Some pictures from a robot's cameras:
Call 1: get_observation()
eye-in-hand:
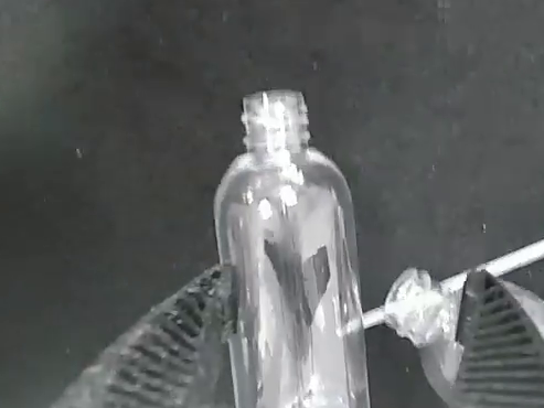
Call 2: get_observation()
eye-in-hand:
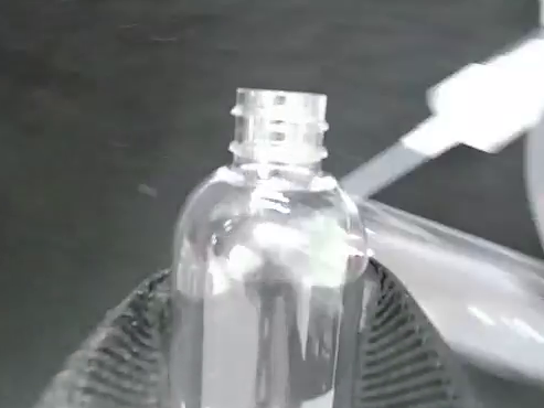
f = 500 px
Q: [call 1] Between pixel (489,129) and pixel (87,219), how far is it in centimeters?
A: 14.1 cm
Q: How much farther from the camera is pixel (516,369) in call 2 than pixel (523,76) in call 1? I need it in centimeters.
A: 3.3 cm
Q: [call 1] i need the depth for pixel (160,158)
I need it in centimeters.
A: 17.3 cm
